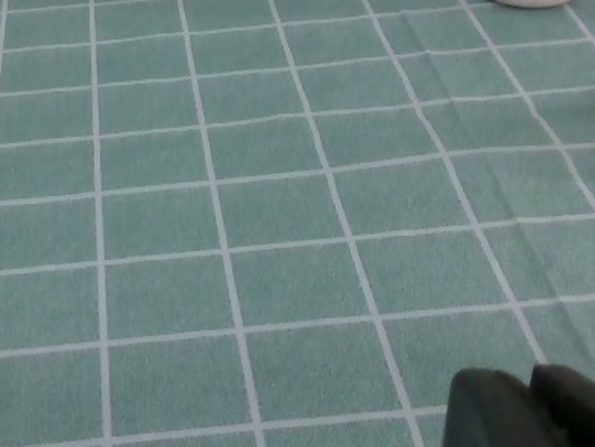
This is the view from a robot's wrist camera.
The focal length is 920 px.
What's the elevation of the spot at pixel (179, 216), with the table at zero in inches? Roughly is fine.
0 inches
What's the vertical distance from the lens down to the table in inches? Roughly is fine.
10 inches
